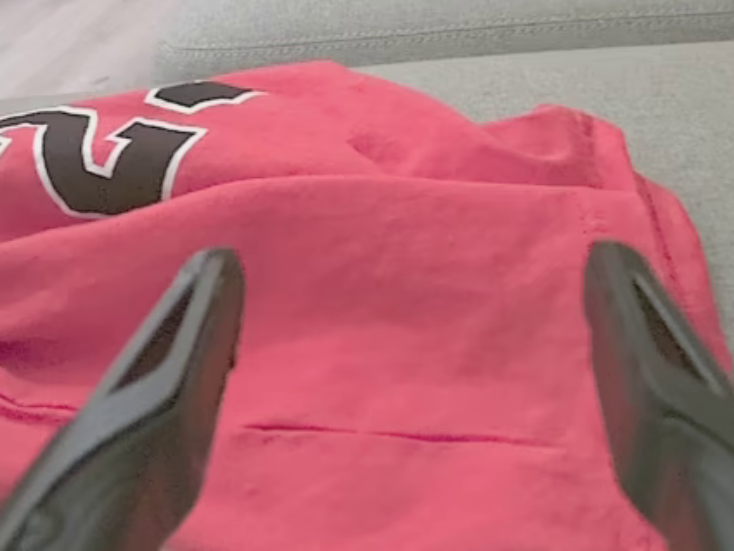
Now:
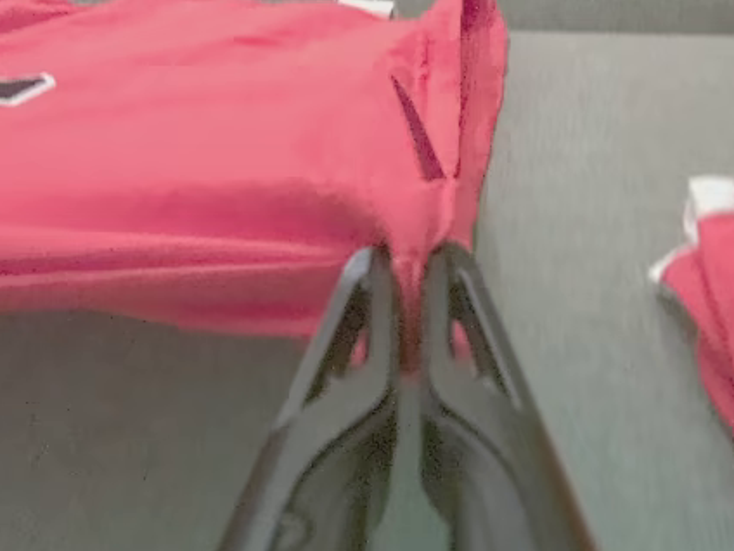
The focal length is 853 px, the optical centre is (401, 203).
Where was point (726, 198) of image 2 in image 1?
out of view
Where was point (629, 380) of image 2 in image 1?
out of view
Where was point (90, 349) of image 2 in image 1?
hidden
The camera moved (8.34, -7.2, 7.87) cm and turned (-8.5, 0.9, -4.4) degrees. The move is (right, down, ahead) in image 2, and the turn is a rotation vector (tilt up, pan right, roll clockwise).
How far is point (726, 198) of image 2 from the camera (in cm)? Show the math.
In image 1: out of view, so can't triangulate
Depth ≈ 21.5 cm
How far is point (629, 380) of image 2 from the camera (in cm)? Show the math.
In image 1: out of view, so can't triangulate
Depth ≈ 20.7 cm
